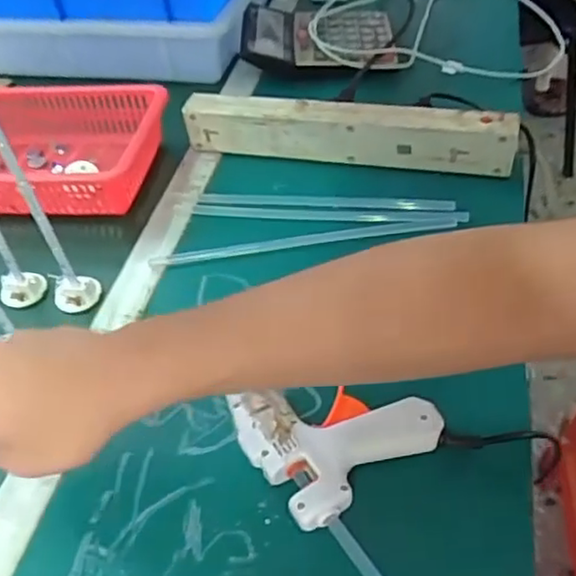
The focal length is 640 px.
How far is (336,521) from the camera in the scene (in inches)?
14.76

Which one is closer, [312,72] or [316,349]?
[316,349]

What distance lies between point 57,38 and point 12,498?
593 mm

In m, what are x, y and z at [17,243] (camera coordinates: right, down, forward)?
(-0.265, -0.043, 0.629)

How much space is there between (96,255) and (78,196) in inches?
2.29

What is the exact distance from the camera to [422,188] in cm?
60.9

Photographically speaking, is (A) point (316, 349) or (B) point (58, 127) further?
(B) point (58, 127)

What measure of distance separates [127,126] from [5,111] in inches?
5.55

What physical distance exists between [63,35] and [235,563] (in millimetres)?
669

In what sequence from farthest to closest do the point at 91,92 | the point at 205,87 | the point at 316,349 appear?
the point at 205,87 > the point at 91,92 > the point at 316,349

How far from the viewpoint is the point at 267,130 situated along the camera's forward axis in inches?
25.18

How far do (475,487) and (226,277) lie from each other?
10.29 inches

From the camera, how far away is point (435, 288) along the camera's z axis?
337mm

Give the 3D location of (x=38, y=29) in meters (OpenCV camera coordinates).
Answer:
(-0.303, -0.314, 0.785)

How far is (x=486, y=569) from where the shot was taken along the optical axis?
375 mm

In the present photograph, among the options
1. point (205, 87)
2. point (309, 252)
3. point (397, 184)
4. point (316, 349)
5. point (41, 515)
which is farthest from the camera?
point (205, 87)

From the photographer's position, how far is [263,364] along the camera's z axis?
13.42 inches

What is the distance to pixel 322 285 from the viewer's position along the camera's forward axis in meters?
0.345

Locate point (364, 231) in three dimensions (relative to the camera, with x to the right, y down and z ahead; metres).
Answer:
(0.067, -0.050, 0.567)

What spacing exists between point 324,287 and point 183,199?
1.011 feet

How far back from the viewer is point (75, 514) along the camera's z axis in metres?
0.405

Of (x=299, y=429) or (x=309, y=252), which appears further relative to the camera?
(x=309, y=252)

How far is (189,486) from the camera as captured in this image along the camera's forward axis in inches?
16.26
